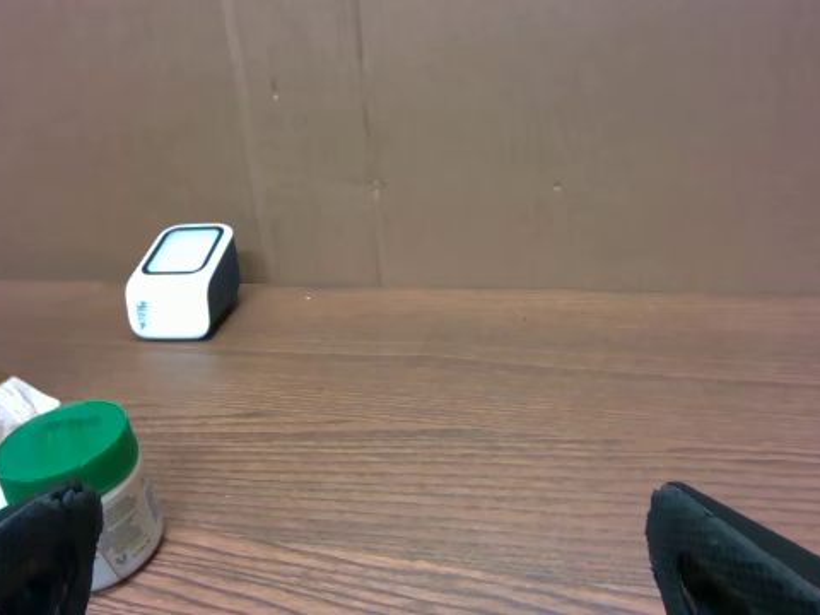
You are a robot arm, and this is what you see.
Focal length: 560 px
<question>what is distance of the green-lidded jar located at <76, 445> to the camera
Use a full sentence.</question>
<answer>Measured from the camera, the green-lidded jar located at <76, 445> is 11.2 inches away.</answer>
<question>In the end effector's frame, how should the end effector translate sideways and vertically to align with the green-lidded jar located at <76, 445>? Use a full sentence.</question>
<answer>Move the gripper 6.3 inches to the left and 4.5 inches down.</answer>
